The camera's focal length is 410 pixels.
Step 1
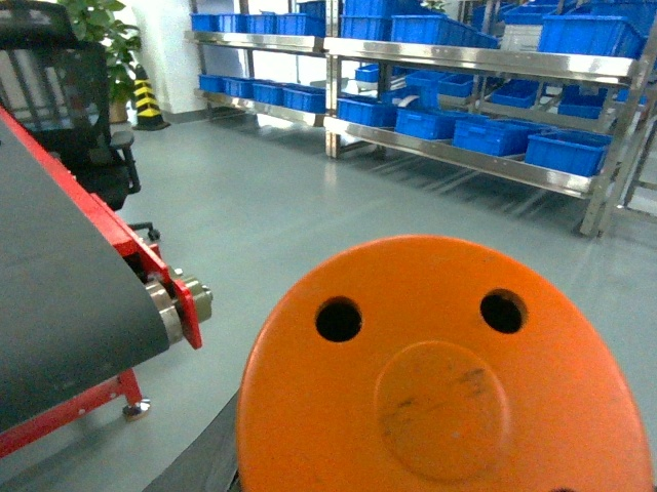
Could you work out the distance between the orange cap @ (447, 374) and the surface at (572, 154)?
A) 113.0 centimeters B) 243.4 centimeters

B

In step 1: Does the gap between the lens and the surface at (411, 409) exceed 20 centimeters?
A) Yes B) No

B

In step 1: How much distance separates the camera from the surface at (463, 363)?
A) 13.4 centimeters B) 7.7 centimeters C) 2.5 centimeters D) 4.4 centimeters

B

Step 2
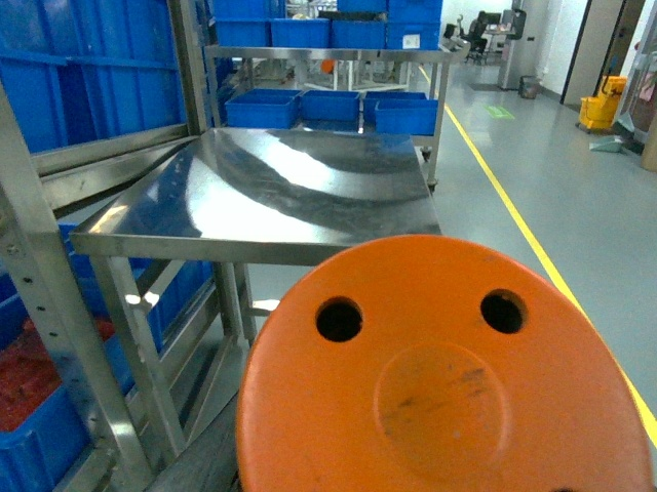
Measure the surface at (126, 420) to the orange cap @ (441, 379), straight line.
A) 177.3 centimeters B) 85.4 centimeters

B

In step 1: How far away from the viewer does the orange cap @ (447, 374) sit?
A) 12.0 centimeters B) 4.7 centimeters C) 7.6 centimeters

C

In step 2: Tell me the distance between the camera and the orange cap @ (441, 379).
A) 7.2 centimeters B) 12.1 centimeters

A

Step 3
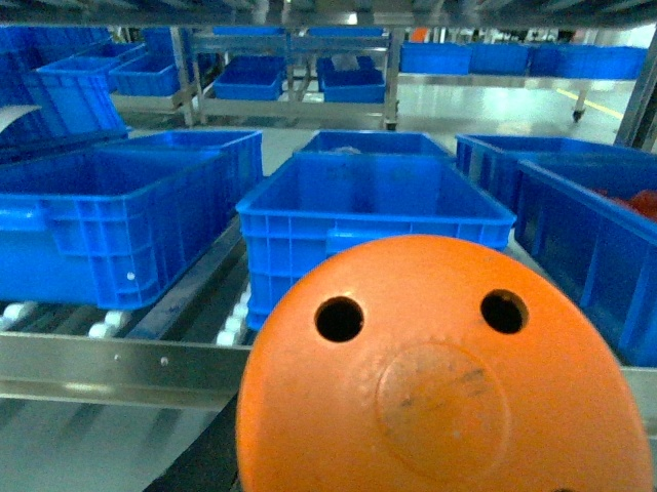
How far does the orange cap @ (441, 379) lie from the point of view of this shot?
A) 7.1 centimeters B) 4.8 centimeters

A

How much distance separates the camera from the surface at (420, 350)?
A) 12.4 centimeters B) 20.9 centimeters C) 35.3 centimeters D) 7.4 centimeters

D

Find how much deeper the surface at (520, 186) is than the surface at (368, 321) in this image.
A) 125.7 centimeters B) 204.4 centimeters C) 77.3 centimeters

C

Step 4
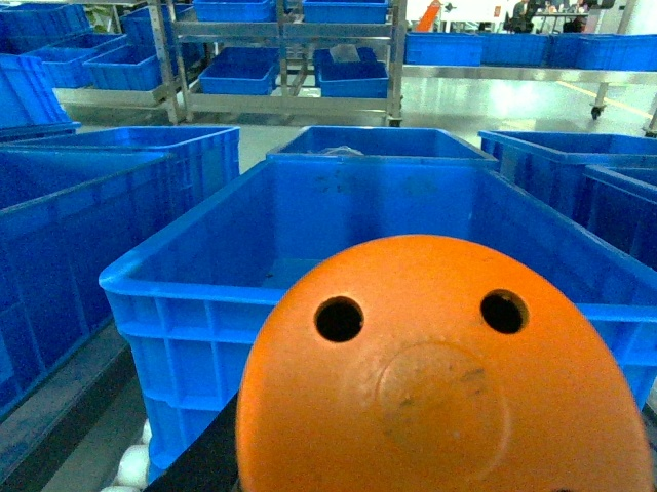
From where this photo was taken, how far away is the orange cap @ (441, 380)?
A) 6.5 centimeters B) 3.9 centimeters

A

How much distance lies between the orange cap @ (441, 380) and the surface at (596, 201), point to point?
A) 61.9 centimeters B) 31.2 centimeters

A

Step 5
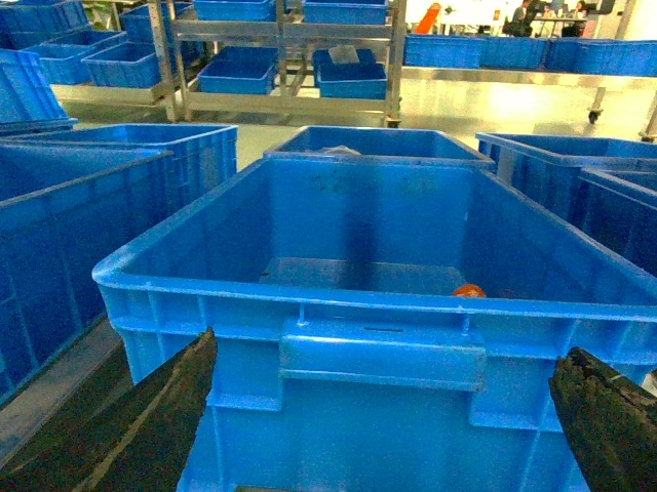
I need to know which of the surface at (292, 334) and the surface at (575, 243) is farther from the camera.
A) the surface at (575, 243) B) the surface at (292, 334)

A

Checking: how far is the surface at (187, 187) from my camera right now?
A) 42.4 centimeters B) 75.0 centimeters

B

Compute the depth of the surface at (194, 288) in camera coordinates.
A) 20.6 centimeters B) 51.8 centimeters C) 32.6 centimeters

A

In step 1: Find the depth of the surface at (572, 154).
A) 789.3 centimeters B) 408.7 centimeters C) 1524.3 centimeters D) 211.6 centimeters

D

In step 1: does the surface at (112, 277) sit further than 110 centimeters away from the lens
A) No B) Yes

A

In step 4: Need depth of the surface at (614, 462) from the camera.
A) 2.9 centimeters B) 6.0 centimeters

B

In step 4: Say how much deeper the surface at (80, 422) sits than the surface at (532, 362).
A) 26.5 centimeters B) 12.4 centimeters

A

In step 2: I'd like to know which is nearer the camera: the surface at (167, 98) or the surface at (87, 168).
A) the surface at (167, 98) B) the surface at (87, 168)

B

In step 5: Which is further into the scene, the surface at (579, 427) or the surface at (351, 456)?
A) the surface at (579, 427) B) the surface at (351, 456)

B

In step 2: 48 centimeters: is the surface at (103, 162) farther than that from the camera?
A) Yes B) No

A

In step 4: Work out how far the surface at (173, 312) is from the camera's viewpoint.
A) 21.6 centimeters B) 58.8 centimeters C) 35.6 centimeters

A

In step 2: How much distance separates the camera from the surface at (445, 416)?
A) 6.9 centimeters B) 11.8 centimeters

A

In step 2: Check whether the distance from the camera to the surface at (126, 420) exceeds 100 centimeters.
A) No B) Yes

A

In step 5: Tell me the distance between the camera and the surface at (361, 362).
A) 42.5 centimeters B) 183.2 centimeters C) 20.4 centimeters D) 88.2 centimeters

C

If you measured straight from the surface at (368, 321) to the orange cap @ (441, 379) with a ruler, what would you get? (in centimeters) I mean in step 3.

1.6 centimeters

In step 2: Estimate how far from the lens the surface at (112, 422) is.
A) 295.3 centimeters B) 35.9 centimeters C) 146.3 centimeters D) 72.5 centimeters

D

